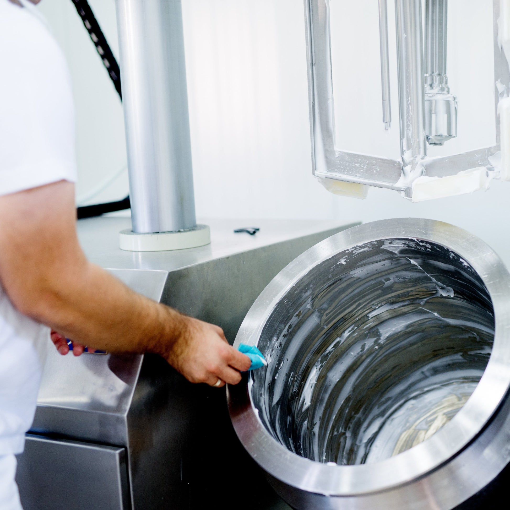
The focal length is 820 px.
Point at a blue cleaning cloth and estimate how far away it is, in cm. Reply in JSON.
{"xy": [253, 356], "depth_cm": 130.0}
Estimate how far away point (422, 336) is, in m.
1.610
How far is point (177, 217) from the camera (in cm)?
157.6
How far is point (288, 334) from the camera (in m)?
1.468
